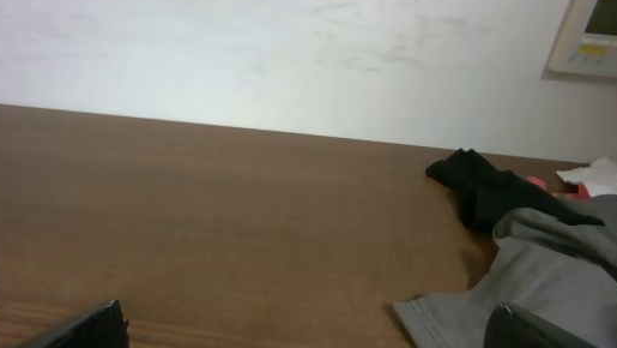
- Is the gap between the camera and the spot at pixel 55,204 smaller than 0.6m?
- yes
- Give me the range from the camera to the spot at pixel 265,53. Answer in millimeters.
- Around 574mm.
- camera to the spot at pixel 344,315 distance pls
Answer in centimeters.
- Approximately 31.4cm.
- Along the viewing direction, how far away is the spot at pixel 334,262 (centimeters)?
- I'd say 36.9cm.
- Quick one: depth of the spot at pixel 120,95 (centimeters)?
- Its depth is about 61.0cm.
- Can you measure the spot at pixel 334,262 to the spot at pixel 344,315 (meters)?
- 0.064m or so.
